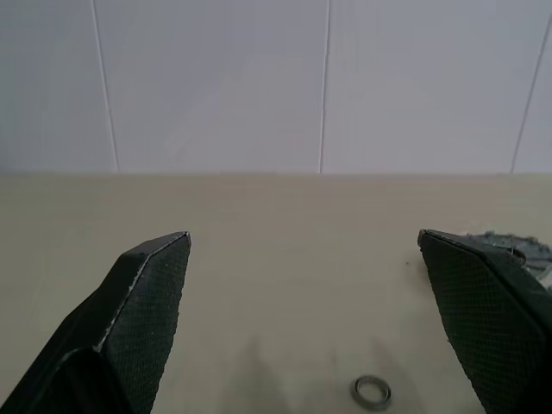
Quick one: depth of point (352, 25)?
About 53.3 cm
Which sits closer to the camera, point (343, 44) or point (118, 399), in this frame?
Point (118, 399)
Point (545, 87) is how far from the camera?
About 57.5 cm
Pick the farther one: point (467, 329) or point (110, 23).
Point (110, 23)
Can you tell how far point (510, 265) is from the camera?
About 7.1 cm
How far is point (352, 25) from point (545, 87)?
About 35.3 cm
